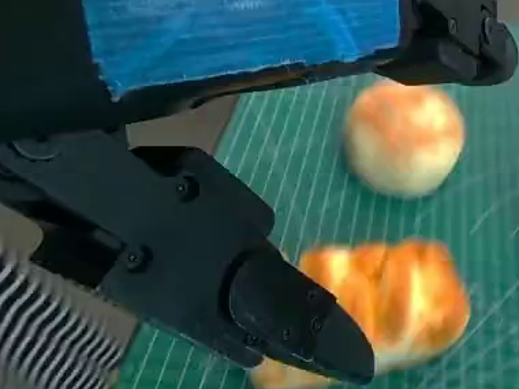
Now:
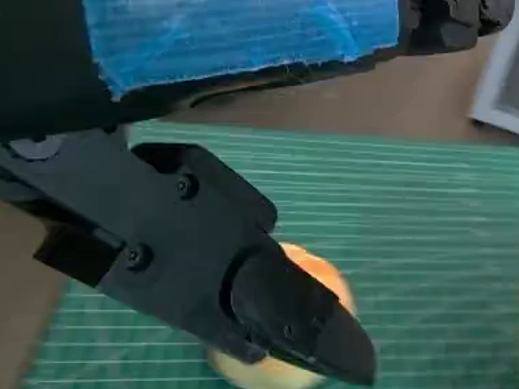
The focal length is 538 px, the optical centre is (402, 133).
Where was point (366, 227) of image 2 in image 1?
[481, 102]
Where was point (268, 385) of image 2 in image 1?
[393, 195]
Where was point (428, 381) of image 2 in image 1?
out of view
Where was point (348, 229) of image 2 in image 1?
[465, 102]
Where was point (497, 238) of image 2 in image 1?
out of view
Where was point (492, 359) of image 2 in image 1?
out of view
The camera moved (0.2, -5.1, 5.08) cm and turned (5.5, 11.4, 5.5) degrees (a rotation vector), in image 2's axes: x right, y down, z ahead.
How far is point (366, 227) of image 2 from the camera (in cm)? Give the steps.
Same point in image 1: (481, 102)
Lens distortion: small
Corrected for the turn = (481, 102) rotated by (-5.5, -11.4, -5.5) degrees = (373, 152)
Parallax in y = 152 - 227 = -75 px
Pixels from centre = 152 - 133 = 19 px
Depth = (focal length * move down - pixels from centre * move ahead) / parallax = (538 * (-5.1) - 19 * 5.08) / (-75) = (-2743.8 - 96.52) / (-75) = -2840.32 / (-75) = 37.9 cm
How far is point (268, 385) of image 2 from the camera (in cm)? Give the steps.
Same point in image 1: (393, 195)
Lens distortion: small
Corrected for the turn = (393, 195) rotated by (-5.5, -11.4, -5.5) degrees = (292, 256)
Parallax in y = 256 - 385 = -129 px
Pixels from centre = 256 - 133 = 123 px
Depth = (focal length * move down - pixels from centre * move ahead) / parallax = (538 * (-5.1) - 123 * 5.08) / (-129) = (-2743.8 - 624.84) / (-129) = -3368.64 / (-129) = 26.1 cm
